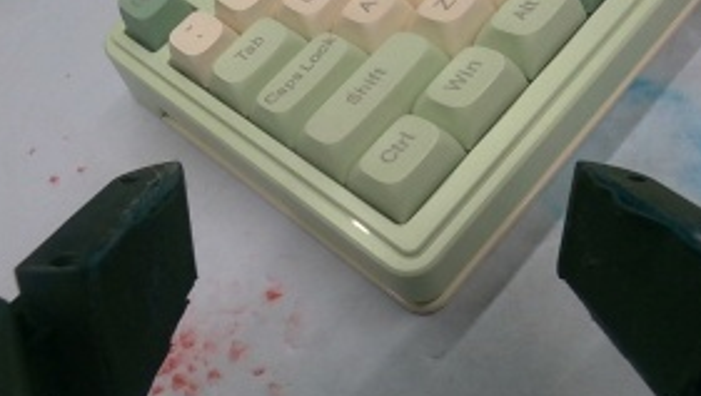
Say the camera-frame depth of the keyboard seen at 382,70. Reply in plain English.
The distance between the camera and the keyboard seen at 382,70 comes out to 5.3 inches.

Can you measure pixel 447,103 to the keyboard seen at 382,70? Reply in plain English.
The vector from pixel 447,103 to the keyboard seen at 382,70 has a length of 0.8 inches.

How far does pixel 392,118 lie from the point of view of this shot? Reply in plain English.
Relative to the camera, pixel 392,118 sits at a depth of 5.1 inches.

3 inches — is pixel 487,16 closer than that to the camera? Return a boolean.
False

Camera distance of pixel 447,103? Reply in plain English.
The image puts pixel 447,103 at a depth of 4.8 inches.

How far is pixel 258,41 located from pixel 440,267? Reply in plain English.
Measured point to point, pixel 258,41 and pixel 440,267 are 3.2 inches apart.

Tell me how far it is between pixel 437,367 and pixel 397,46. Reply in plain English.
The segment joining pixel 437,367 and pixel 397,46 has a length of 3.1 inches.

